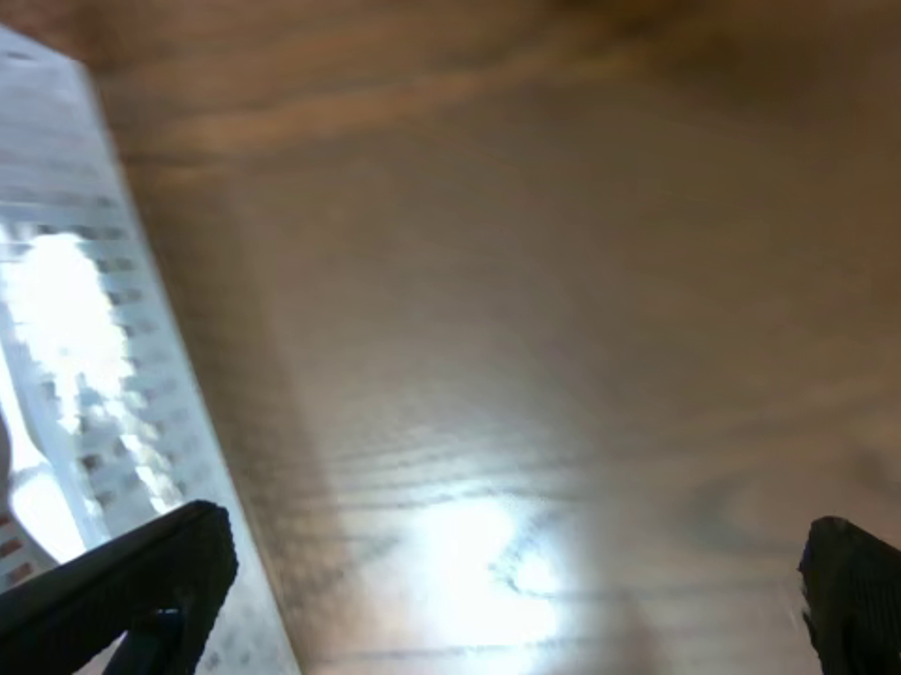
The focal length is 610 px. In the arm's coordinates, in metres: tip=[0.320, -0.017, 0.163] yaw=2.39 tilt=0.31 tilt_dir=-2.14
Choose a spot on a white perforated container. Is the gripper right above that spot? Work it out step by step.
White perforated container: pixel (23, 199)
Going straight down, the gripper lands at: (536, 364)
Error right in the image ≈ -0.174 m
Error up in the image ≈ 0.065 m
Image right, in the arm's axes = (cos(yaw), sin(yaw)) = (cos(2.39), sin(2.39)) = (-0.731, 0.683)
Image up, in the arm's axes = (-sin(yaw), cos(yaw)) = (-0.683, -0.731)
Move = error right × image right + error up × image up = -0.174 × (-0.731, 0.683) + 0.065 × (-0.683, -0.731) = (0.083, -0.166) m
Target = tip + move = (0.320, -0.017) + (0.083, -0.166) = (0.403, -0.183) m
Length of the move = √(0.083² + (-0.166)²) = 0.186 m
Lined up (within 0.02 m)? 0.186 ≥ 0.02, so no
